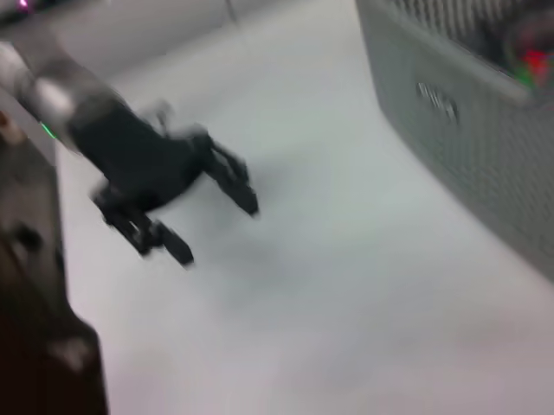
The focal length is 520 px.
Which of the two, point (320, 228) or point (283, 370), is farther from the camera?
point (320, 228)

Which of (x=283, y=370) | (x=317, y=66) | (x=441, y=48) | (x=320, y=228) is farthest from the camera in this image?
(x=317, y=66)

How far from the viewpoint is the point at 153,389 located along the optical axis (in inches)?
15.53

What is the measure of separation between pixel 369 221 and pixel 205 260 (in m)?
0.15

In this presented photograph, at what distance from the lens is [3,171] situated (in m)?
1.98

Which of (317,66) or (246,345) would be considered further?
(317,66)

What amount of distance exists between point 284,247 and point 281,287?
0.04 m

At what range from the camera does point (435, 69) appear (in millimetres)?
341

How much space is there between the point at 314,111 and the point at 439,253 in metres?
0.22

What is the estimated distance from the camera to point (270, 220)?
0.47 meters

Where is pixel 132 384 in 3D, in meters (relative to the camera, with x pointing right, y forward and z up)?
(-0.114, 0.402, -0.134)

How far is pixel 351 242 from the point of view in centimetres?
42.6

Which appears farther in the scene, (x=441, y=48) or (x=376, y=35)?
(x=376, y=35)

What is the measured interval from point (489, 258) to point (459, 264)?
0.02m

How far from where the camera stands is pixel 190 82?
26.27 inches

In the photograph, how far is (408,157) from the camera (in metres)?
0.47

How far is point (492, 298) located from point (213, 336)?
0.21 m

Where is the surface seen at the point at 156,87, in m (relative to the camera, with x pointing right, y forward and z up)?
(-0.165, 0.689, 0.159)

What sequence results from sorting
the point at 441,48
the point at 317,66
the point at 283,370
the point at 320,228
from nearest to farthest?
the point at 441,48 < the point at 283,370 < the point at 320,228 < the point at 317,66

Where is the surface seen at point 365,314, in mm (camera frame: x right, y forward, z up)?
(60, 381, -77)

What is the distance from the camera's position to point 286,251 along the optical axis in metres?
0.44

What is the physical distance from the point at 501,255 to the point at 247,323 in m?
0.20

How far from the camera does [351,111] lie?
53.4cm
